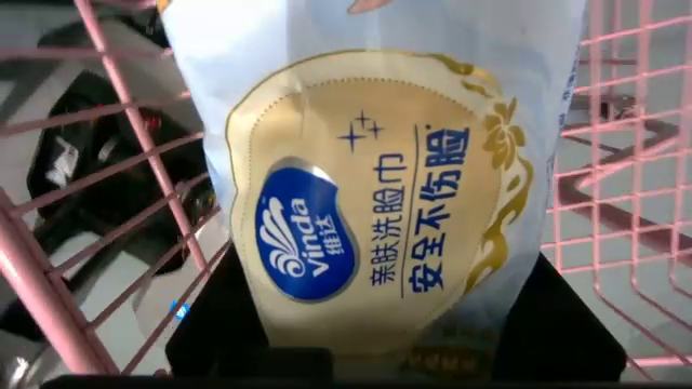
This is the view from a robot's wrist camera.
camera depth of the point at (121, 37): 55.8 cm
depth to the point at (55, 210): 69.1 cm
depth margin the point at (146, 311) over the point at (53, 149): 12.4 cm
range to the point at (56, 253): 71.4 cm
the point at (76, 235) distance from viewpoint: 71.0 cm
depth at the point at (97, 143): 68.2 cm
